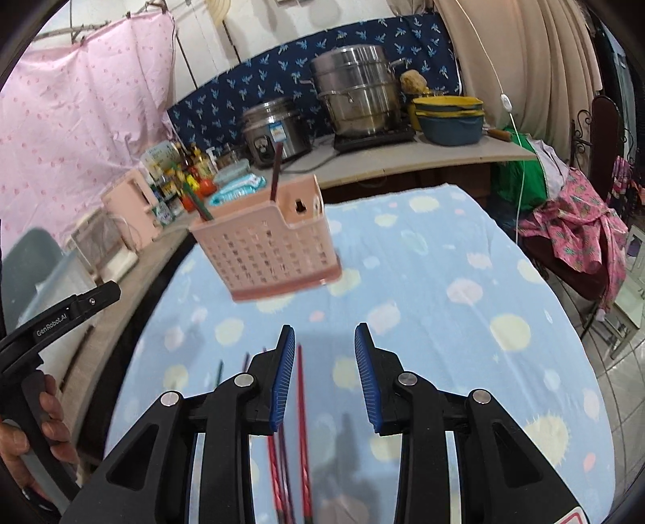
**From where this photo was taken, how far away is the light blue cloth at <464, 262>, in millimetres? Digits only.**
322

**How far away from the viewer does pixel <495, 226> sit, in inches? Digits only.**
14.2

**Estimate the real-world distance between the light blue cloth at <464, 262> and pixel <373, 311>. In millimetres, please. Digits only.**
155

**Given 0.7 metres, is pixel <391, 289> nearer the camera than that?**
yes

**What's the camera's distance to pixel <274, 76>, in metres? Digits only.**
0.871

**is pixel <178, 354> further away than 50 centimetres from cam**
no

